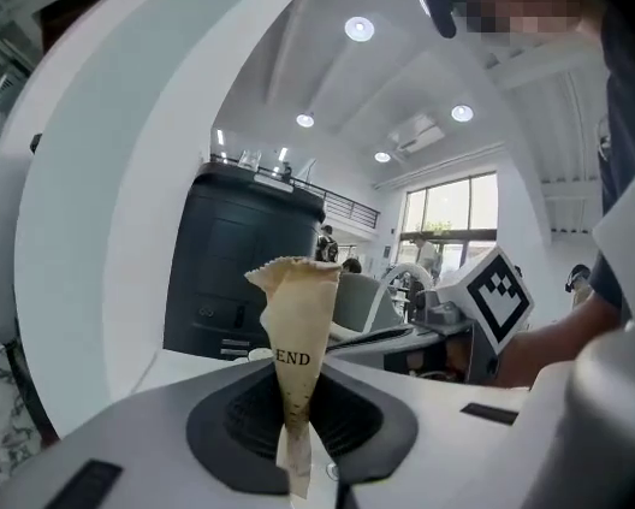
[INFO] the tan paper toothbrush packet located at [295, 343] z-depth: 7.2 cm
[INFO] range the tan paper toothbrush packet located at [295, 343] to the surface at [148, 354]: 40.1 cm
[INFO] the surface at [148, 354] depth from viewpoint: 24.1 cm
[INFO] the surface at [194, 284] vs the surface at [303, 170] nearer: The surface at [194, 284]
